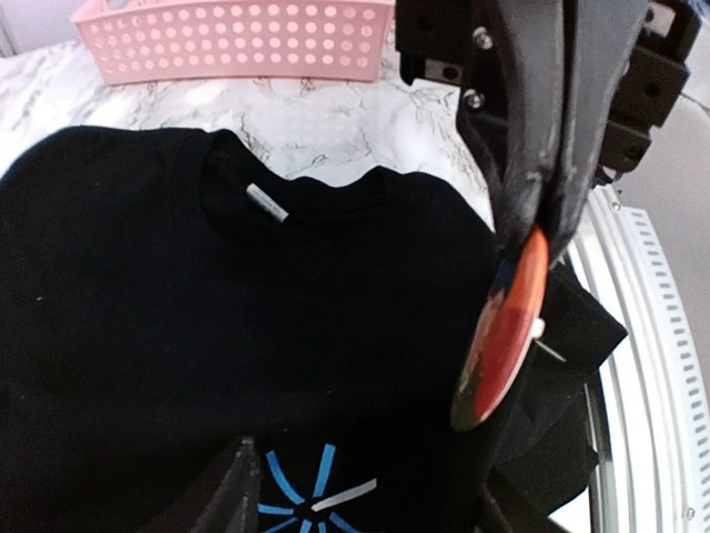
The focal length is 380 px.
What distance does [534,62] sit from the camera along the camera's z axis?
0.061 meters

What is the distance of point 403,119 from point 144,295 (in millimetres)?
232

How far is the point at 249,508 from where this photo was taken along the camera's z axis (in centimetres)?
8.1

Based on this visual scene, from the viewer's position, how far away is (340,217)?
0.232 meters

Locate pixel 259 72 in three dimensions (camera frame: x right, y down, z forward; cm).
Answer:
(-8.3, -16.7, 30.1)

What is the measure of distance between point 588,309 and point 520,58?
185 millimetres

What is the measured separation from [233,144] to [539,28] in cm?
22.7

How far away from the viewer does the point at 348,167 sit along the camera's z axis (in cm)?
26.2

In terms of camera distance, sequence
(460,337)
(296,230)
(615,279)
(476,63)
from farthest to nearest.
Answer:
(615,279) > (296,230) > (460,337) > (476,63)

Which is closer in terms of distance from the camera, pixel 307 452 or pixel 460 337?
pixel 307 452

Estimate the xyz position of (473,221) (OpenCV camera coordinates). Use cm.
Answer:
(7.7, -2.5, 23.0)

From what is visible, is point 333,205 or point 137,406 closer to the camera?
point 137,406

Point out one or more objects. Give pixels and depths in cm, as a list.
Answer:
- black T-shirt (168, 279): 20.1 cm
- pin (551, 351): 20.3 cm
- brooch (505, 334): 5.9 cm

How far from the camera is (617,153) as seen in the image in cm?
10.9

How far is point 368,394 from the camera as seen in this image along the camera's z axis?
17.7 centimetres

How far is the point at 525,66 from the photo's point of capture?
61 millimetres

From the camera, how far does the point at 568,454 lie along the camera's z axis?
0.175 m

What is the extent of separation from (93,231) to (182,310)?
3.58 inches
